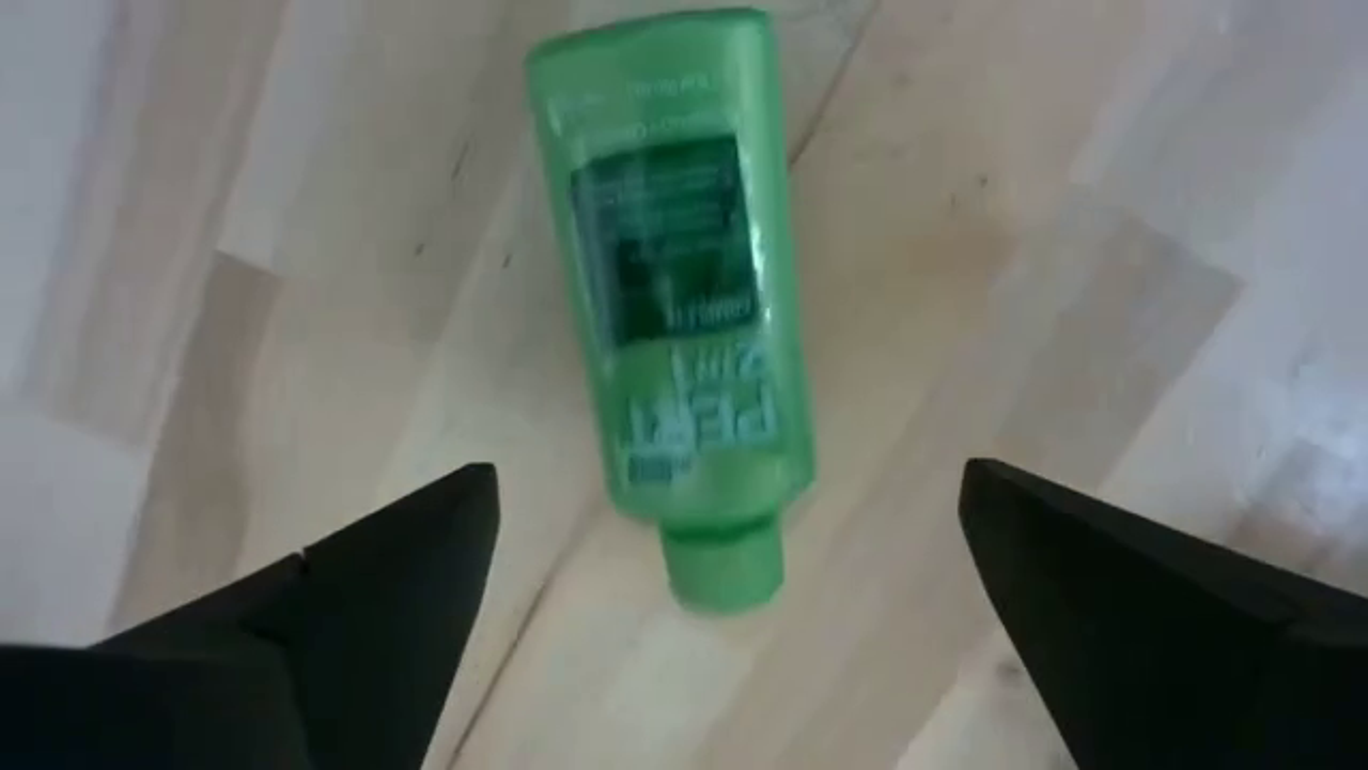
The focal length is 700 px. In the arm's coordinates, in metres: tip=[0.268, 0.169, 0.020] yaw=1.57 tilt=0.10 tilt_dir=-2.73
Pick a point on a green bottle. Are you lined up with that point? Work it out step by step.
Green bottle: at (674, 302)
Going straight down, the gripper lands at: (746, 484)
Gap right in the picture ≈ -0.012 m
Gap up in the picture ≈ 0.030 m
Picture right, in the arm's axes = (cos(yaw), sin(yaw)) = (cos(1.57), sin(1.57)) = (0.001, 1.000)
Picture up, in the arm's axes = (-sin(yaw), cos(yaw)) = (-1.000, 0.001)
Move = gap right × picture right + gap up × picture up = -0.012 × (0.001, 1.000) + 0.030 × (-1.000, 0.001) = (-0.030, -0.012) m
New position = tip + move = (0.268, 0.169) + (-0.030, -0.012) = (0.238, 0.157) m
Distance to move = √((-0.030)² + (-0.012)²) = 0.032 m
Lined up (within 0.02 m)? 0.032 ≥ 0.02, so no
